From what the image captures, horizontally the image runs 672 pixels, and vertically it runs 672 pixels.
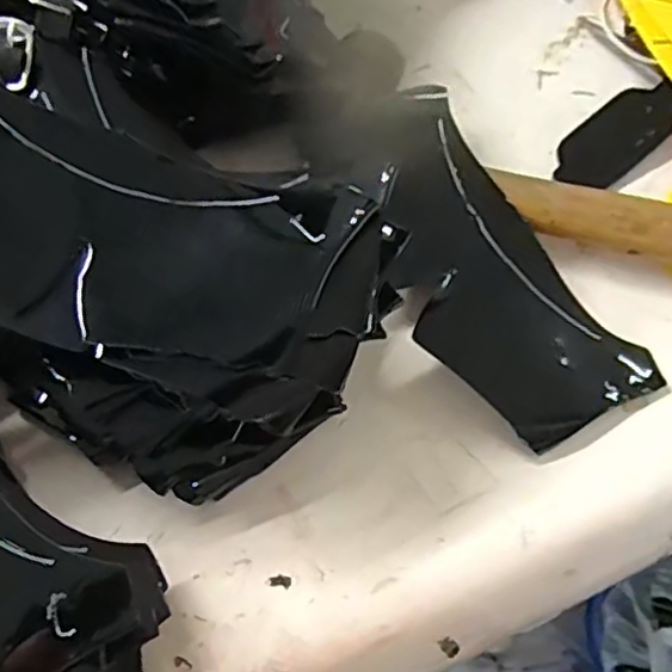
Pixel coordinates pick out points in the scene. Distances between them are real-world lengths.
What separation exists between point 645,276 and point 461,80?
0.141m

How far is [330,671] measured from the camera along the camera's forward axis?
0.278m

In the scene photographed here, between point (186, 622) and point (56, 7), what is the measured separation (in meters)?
0.251

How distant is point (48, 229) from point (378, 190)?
15.7cm

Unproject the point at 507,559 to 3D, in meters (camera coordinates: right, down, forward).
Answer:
(0.070, 0.093, 0.295)

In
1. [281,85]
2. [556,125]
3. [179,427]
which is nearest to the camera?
[179,427]

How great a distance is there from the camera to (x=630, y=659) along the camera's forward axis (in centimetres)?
72.1

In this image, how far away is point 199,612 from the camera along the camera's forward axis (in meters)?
0.280

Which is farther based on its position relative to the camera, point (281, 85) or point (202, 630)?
point (281, 85)

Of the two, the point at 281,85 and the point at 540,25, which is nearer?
the point at 281,85

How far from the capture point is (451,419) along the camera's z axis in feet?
1.043

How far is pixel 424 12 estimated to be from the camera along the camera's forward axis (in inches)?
16.46

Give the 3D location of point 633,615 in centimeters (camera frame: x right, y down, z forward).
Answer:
(30.1, 28.6, 73.1)

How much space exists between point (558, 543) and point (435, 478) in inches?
2.21

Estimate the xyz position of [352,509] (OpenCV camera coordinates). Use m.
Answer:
(0.007, 0.074, 0.300)

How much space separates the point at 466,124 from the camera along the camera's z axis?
15.36 inches

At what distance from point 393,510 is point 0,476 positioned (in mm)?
160

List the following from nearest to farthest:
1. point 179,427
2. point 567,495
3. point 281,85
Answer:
point 179,427
point 567,495
point 281,85

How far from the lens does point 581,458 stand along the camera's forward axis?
1.024 ft

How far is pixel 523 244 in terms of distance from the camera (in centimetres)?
33.8

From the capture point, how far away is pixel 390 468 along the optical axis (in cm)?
30.8

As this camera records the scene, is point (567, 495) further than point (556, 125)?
No

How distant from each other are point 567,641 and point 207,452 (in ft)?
2.424
